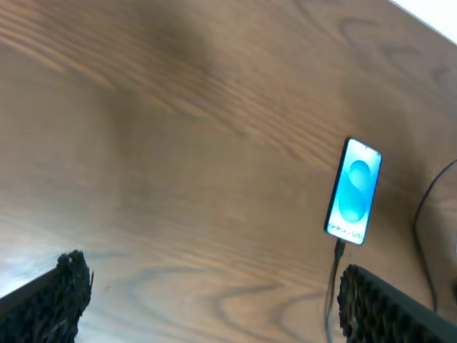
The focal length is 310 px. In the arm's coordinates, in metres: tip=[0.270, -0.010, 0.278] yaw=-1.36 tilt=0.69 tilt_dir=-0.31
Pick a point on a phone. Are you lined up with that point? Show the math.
Phone: at (350, 205)
Spot straight below the gripper: (120, 228)
Offset right in the picture ≈ 0.347 m
Offset up in the picture ≈ 0.031 m
Picture right, in the arm's axes = (cos(yaw), sin(yaw)) = (cos(-1.36), sin(-1.36)) = (0.209, -0.978)
Picture up, in the arm's axes = (-sin(yaw), cos(yaw)) = (0.978, 0.209)
Move = offset right × picture right + offset up × picture up = 0.347 × (0.209, -0.978) + 0.031 × (0.978, 0.209) = (0.103, -0.333) m
Goal = tip + move = (0.270, -0.010) + (0.103, -0.333) = (0.373, -0.343) m
Distance to move = √(0.103² + (-0.333)²) = 0.349 m
Lined up (within 0.02 m)? 0.349 ≥ 0.02, so no
